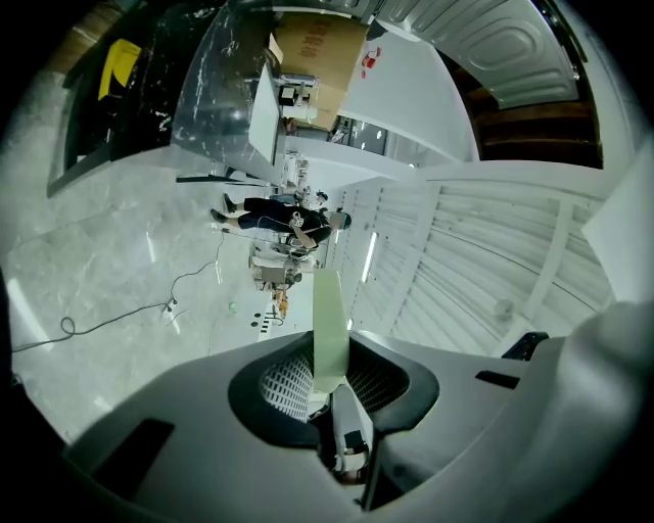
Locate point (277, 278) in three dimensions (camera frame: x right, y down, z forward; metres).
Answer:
(-1.311, 0.518, 3.897)

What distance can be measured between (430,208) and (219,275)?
130.08 inches

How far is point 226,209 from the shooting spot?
194.7 centimetres

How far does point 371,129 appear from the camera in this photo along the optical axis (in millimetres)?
4984

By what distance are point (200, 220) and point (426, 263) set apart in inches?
124.27

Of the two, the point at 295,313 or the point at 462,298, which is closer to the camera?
the point at 462,298

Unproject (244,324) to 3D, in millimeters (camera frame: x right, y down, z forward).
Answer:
(-1317, 1048, 2172)

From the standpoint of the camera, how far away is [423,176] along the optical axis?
6.438ft

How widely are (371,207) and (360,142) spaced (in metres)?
3.233

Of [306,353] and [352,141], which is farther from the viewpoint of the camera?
[352,141]

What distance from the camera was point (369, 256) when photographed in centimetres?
350.9

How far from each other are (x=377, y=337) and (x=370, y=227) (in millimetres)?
4311

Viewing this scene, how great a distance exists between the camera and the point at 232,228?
2243 mm

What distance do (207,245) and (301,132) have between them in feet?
6.389

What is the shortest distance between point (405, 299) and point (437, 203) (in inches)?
69.93

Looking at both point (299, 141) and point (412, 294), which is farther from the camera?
point (412, 294)

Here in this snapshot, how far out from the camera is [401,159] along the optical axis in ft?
16.141

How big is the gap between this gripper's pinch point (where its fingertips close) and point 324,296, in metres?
0.028

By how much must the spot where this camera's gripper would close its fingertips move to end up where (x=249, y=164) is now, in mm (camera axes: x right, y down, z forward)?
(-256, -353, 308)

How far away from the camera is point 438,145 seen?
1.187 metres

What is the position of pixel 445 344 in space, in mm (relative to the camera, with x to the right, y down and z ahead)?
(1660, 1225, 1707)

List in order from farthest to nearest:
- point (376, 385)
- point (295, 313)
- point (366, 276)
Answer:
point (295, 313)
point (366, 276)
point (376, 385)

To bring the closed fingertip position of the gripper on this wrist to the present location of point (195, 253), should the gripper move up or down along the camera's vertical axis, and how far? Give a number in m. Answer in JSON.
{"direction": "up", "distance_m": 0.103}

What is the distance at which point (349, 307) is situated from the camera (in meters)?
5.192

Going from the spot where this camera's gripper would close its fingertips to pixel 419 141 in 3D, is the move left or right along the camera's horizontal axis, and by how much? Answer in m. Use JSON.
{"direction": "right", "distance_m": 0.923}

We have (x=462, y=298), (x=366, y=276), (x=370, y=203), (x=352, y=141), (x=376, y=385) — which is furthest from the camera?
(x=352, y=141)

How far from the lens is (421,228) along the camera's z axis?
2.200 m
